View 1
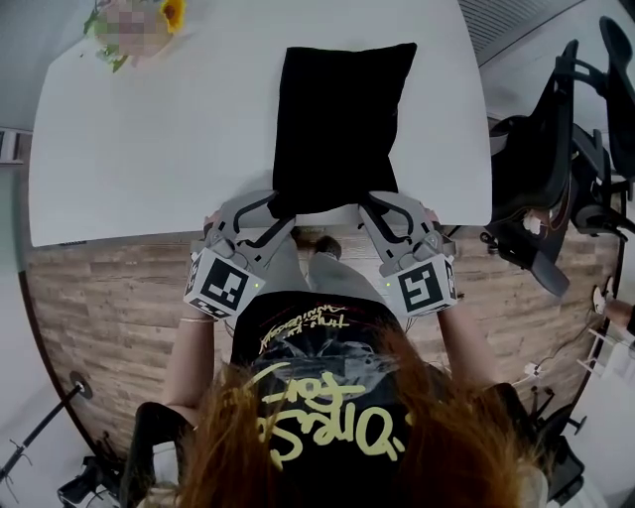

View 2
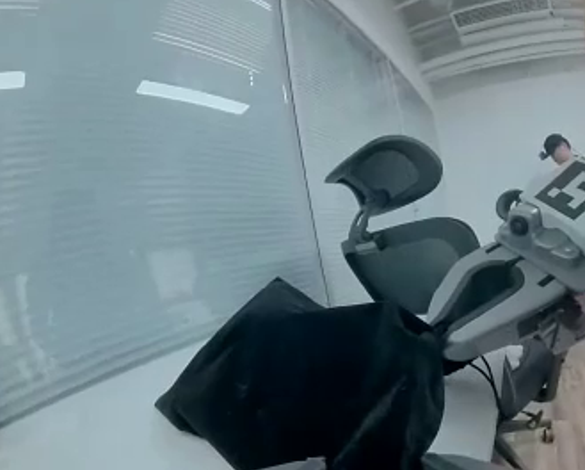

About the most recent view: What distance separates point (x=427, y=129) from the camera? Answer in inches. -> 93.7 inches
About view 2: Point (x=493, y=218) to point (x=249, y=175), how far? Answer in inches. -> 98.5 inches
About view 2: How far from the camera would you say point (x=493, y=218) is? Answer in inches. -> 88.5 inches
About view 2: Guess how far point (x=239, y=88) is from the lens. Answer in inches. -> 34.0 inches
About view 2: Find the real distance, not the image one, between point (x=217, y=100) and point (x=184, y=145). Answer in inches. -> 7.6 inches
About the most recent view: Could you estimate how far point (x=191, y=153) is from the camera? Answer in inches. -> 28.3 inches
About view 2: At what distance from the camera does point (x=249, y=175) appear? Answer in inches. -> 32.9 inches
